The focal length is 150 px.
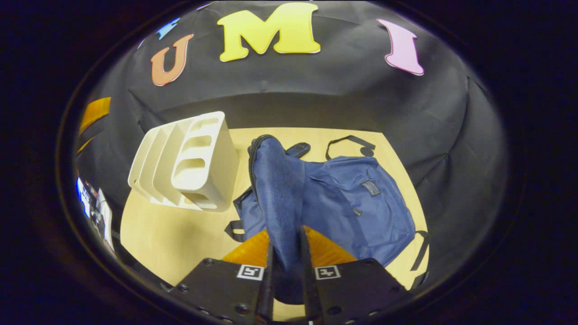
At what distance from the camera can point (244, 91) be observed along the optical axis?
1.468 ft

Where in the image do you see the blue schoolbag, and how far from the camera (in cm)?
(356, 203), 31.0 cm

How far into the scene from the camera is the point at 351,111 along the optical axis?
479mm

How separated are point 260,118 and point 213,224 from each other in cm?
47.1

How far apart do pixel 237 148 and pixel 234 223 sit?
32.0 cm

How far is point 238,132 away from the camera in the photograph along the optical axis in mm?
601

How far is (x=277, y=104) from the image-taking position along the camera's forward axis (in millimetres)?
486

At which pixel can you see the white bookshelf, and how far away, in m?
(189, 167), 0.317 m

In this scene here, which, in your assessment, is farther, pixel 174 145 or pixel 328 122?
pixel 328 122

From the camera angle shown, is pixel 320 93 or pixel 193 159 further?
pixel 320 93

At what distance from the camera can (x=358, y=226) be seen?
10.71 inches

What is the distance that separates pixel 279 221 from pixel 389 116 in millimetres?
644

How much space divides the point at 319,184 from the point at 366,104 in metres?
0.405

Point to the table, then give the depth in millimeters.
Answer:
[171,239], 313 millimeters

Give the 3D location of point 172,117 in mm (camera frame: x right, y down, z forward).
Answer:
(-566, -336, 523)

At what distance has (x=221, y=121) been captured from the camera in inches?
13.01

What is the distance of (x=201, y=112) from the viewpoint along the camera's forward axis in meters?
0.527

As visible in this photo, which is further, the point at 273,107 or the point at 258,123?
the point at 258,123

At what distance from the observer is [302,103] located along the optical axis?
0.470m

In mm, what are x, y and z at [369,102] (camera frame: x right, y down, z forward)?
(310, -311, 426)
